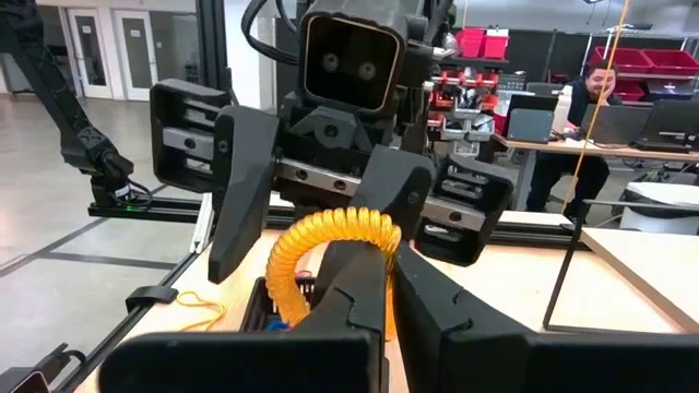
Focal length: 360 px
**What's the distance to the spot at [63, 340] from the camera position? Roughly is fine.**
~1.47 m

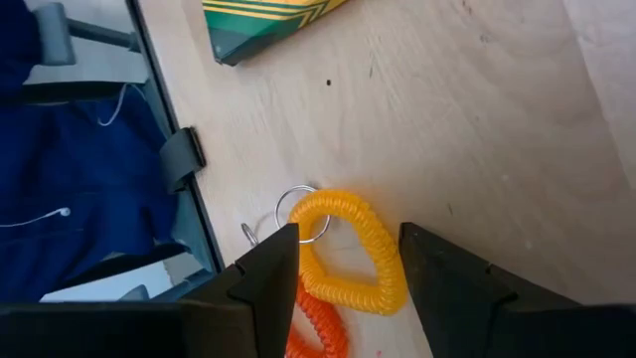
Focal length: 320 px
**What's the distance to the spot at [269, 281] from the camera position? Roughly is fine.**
~0.07 m

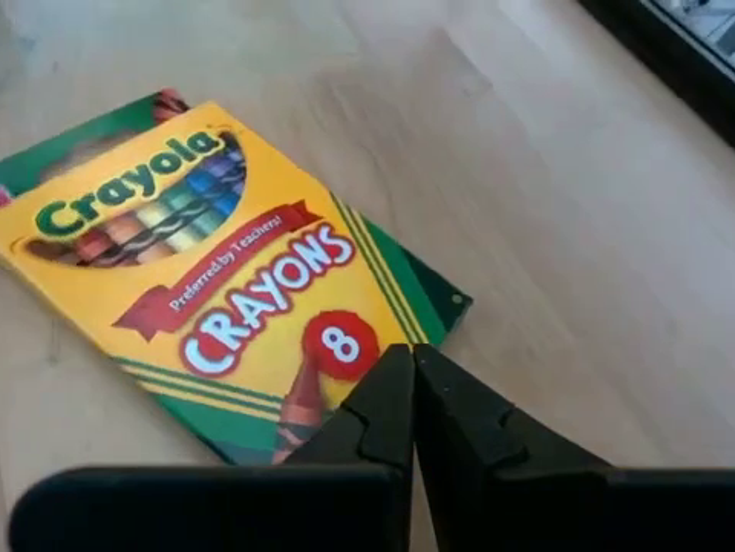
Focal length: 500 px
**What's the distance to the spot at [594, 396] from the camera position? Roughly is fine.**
~0.14 m

